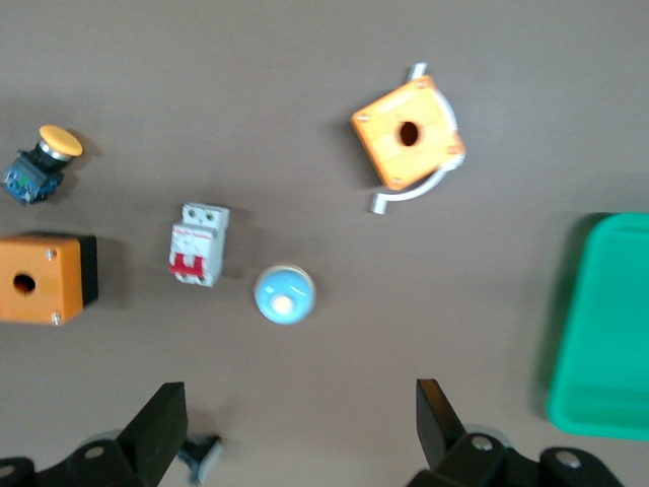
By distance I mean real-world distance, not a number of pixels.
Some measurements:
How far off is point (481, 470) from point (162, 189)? The distance is about 40.4 centimeters.
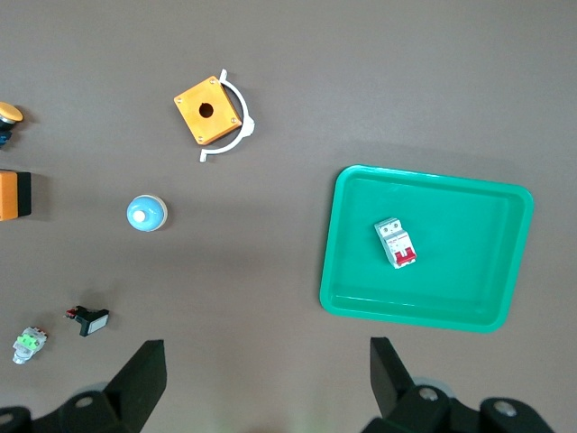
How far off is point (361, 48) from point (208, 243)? The distance is about 41.5 centimeters.
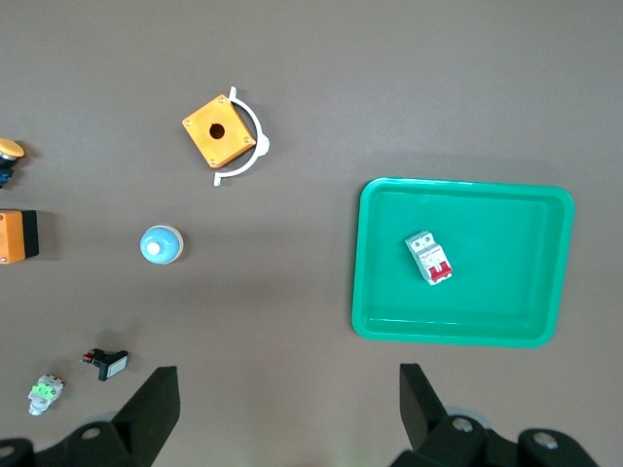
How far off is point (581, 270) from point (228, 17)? The distance is about 69.2 centimeters.
